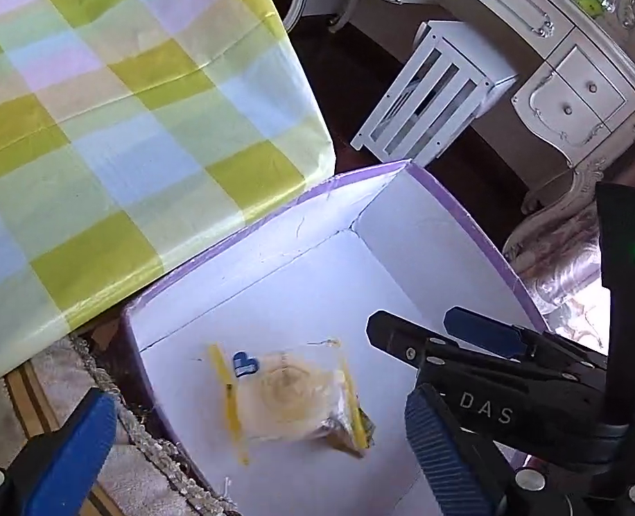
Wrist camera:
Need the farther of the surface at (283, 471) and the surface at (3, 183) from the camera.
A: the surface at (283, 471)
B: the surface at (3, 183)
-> A
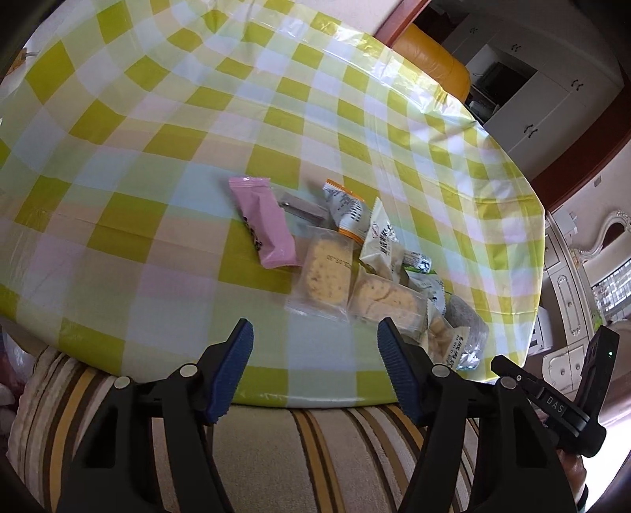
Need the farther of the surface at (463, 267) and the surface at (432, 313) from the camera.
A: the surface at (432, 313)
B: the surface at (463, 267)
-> B
